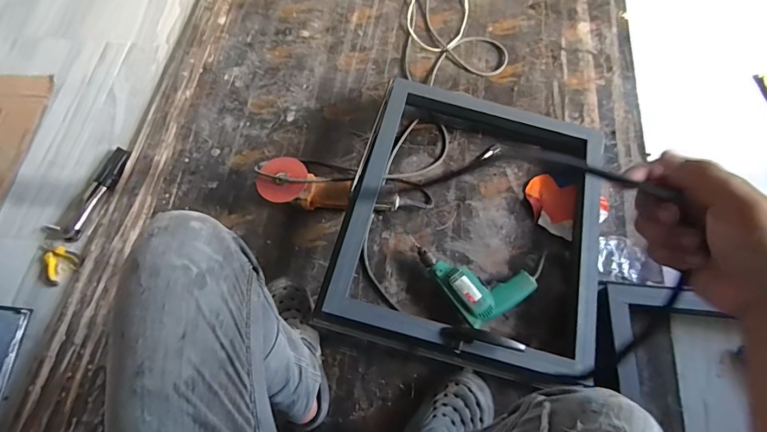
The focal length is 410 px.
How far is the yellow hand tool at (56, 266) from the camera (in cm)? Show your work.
Edge pixels: (47, 283), (80, 255)
Actual span parallel to the image plane ≈ 9.3 cm
Span in the image = √((80 − 47)² + (283 − 255)²) = 43 px
Distance = focal length × actual span / span in the image = 410 × 9.3 / 43 = 88.7 cm
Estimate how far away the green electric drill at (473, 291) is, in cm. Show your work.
Edge pixels: (414, 245), (544, 257)
Actual span parallel to the image plane ≈ 26.3 cm
Span in the image = √((544 − 414)² + (257 − 245)²) = 131 px
Distance = focal length × actual span / span in the image = 410 × 26.3 / 131 = 82.3 cm
